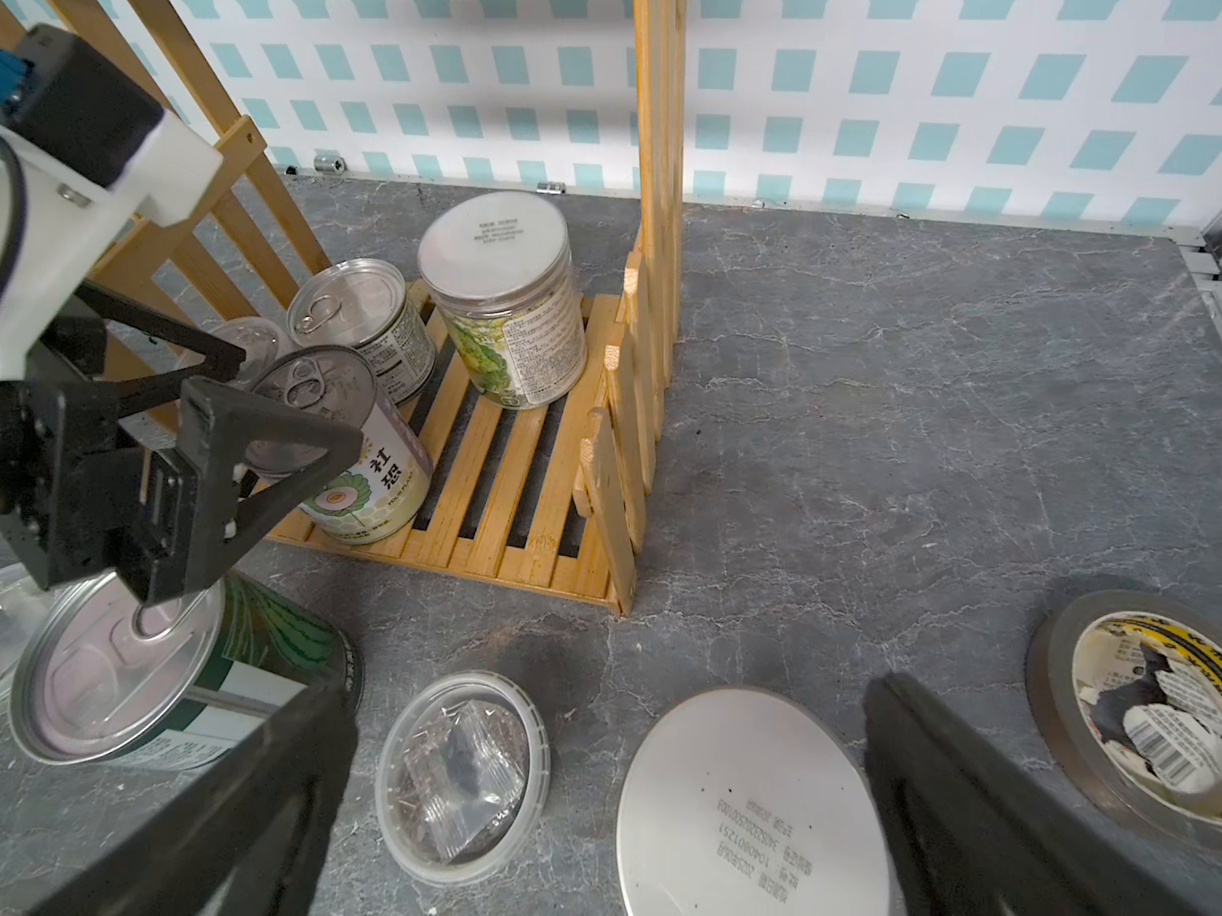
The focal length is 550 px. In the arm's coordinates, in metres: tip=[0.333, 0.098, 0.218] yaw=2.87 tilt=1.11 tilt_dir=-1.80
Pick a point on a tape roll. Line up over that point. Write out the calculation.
Tape roll: at (1170, 716)
Where the gripper would land: (637, 787)
Gap right in the picture: about 0.238 m
Gap up in the picture: about 0.032 m
Picture right, in the arm's axes = (cos(yaw), sin(yaw)) = (cos(2.87), sin(2.87)) = (-0.963, 0.268)
Picture up, in the arm's axes = (-sin(yaw), cos(yaw)) = (-0.268, -0.963)
Move = gap right * picture right + gap up * picture up = 0.238 * (-0.963, 0.268) + 0.032 * (-0.268, -0.963) = (-0.238, 0.033) m
New position = tip + move = (0.333, 0.098) + (-0.238, 0.033) = (0.095, 0.131) m
Distance to move = sqrt((-0.238)^2 + 0.033^2) = 0.240 m
Lined up already (within 0.02 m)? 0.240 >= 0.02, so no
